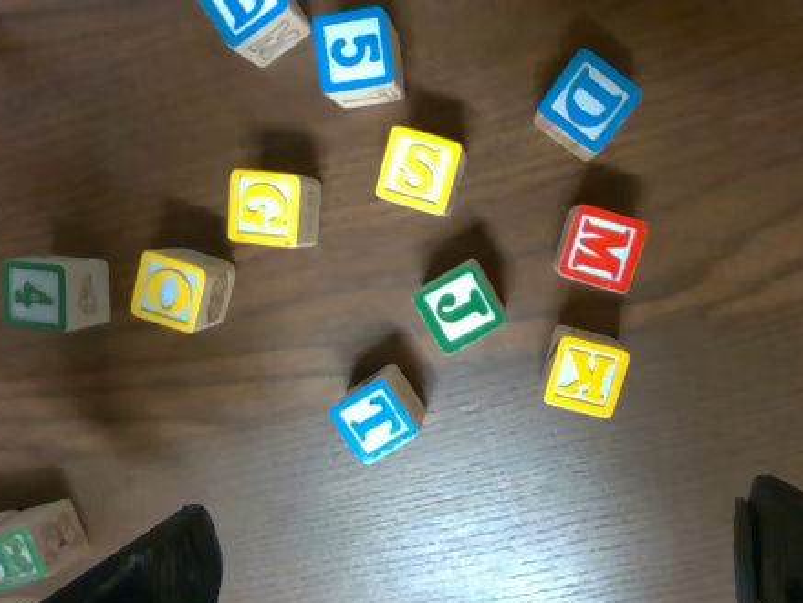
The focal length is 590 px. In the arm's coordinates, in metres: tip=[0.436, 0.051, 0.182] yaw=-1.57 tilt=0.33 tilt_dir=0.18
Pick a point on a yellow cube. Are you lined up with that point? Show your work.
Yellow cube: pixel (422, 167)
Going straight down, the gripper lands at: (490, 358)
Gap right in the picture ≈ -0.027 m
Gap up in the picture ≈ 0.084 m
Picture right, in the arm's axes = (cos(yaw), sin(yaw)) = (cos(-1.57), sin(-1.57)) = (0.001, -1.000)
Picture up, in the arm's axes = (-sin(yaw), cos(yaw)) = (1.000, 0.001)
Move = gap right × picture right + gap up × picture up = -0.027 × (0.001, -1.000) + 0.084 × (1.000, 0.001) = (0.084, 0.027) m
Target = tip + move = (0.436, 0.051) + (0.084, 0.027) = (0.520, 0.078) m
Length of the move = √(0.084² + 0.027²) = 0.088 m
Lined up (within 0.02 m)? 0.088 ≥ 0.02, so no
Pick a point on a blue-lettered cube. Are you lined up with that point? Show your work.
Blue-lettered cube: pixel (356, 44)
Going straight down, the gripper lands at: (490, 358)
Gap right in the picture ≈ -0.053 m
Gap up in the picture ≈ 0.131 m
Picture right, in the arm's axes = (cos(yaw), sin(yaw)) = (cos(-1.57), sin(-1.57)) = (0.001, -1.000)
Picture up, in the arm's axes = (-sin(yaw), cos(yaw)) = (1.000, 0.001)
Move = gap right × picture right + gap up × picture up = -0.053 × (0.001, -1.000) + 0.131 × (1.000, 0.001) = (0.131, 0.053) m
Target = tip + move = (0.436, 0.051) + (0.131, 0.053) = (0.567, 0.104) m
Length of the move = √(0.131² + 0.053²) = 0.141 m
Lined up (within 0.02 m)? 0.141 ≥ 0.02, so no
